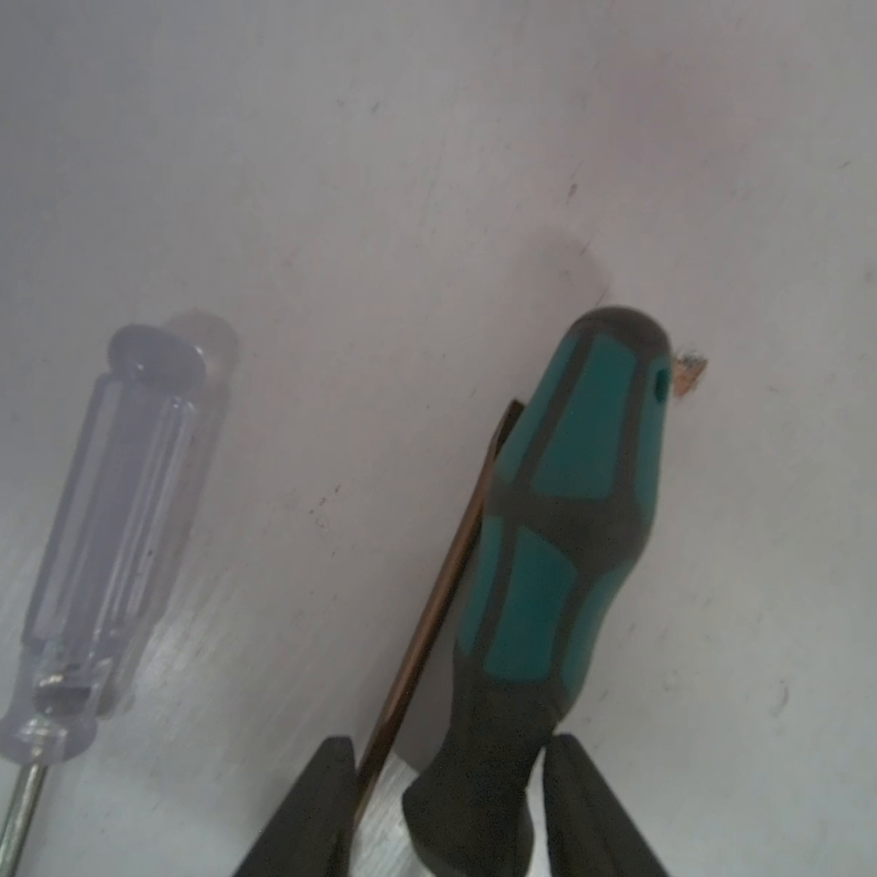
Own-frame vertical gripper shift toward the bronze shaft seen at [441, 577] - Up.
forward end effector travel left to the bronze shaft seen at [441, 577] - 2 cm.
